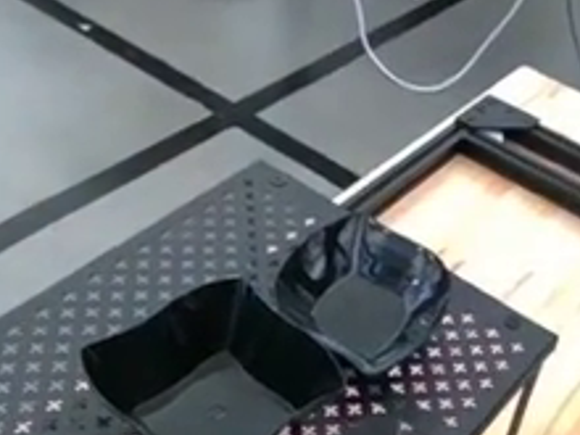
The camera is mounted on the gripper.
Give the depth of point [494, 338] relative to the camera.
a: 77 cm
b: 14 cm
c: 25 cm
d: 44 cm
d
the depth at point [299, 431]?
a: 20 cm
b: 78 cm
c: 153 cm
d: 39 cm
d
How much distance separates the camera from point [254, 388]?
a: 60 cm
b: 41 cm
b
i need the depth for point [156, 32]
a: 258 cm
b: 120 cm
a
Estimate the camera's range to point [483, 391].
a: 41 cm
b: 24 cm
a
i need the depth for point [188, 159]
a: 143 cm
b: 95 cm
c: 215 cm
c
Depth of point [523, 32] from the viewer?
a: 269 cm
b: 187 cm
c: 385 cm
a
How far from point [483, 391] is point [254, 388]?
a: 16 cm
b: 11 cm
b
